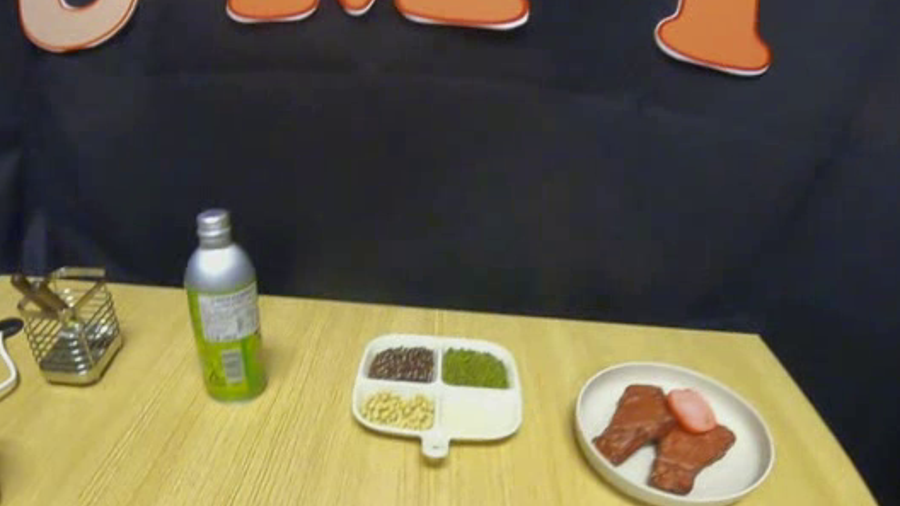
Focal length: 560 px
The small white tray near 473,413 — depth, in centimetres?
That's 49.8 cm.

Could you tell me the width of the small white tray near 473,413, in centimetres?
16.1 cm or so.

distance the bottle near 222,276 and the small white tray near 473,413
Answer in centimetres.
About 26.0 cm apart.

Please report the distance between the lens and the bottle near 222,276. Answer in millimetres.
It's about 453 mm away.

